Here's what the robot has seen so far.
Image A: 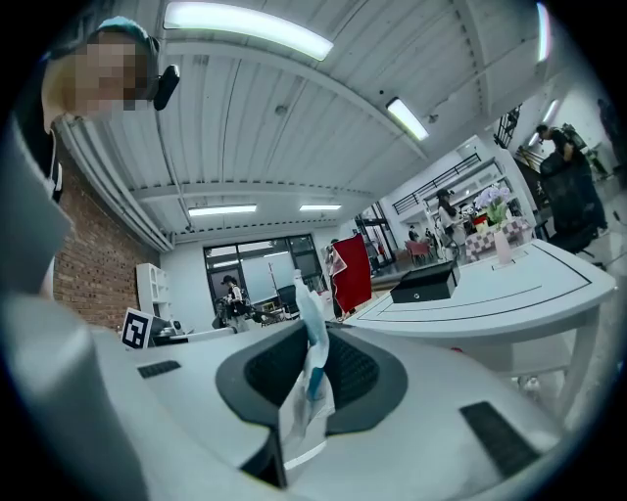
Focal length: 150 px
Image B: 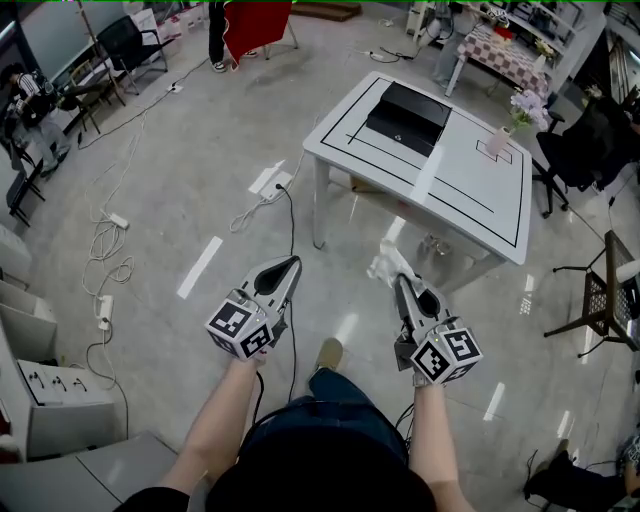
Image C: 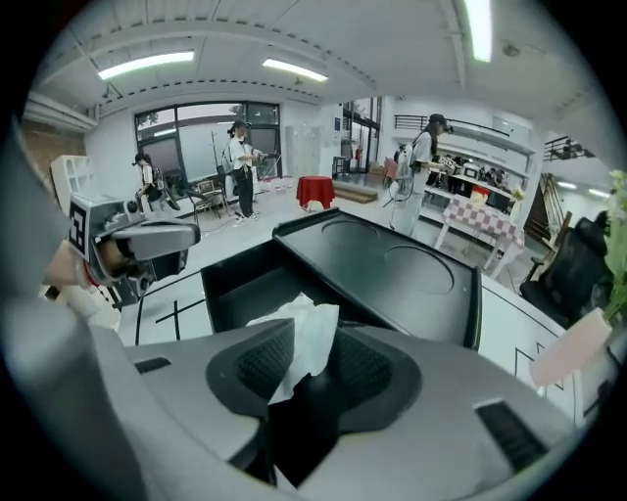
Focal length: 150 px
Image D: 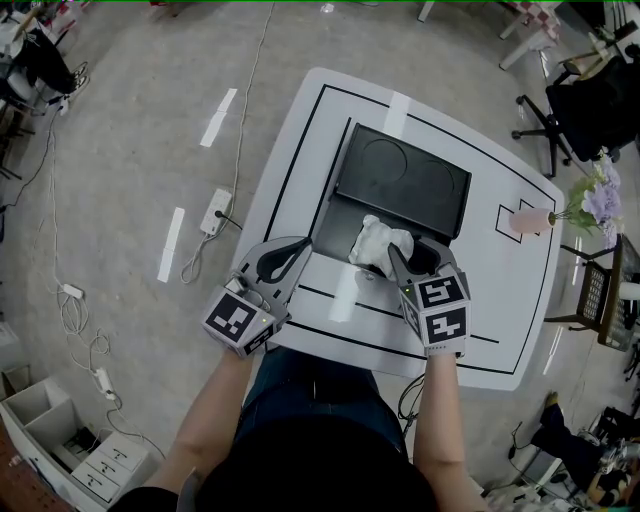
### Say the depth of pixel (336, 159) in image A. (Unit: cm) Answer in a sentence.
As far as I can tell, pixel (336, 159) in image A is 254 cm from the camera.

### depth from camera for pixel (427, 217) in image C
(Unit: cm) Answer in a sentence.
The camera sees pixel (427, 217) in image C at a depth of 270 cm.

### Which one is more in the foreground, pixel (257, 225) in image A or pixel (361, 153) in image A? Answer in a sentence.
Between pixel (257, 225) in image A and pixel (361, 153) in image A, the lens is nearest to pixel (361, 153) in image A.

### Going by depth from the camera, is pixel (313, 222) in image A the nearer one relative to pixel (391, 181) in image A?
no

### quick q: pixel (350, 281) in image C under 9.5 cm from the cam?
no

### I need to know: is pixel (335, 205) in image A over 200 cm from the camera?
yes

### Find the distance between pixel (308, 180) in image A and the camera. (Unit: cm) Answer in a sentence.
Pixel (308, 180) in image A has a depth from the camera of 297 cm.

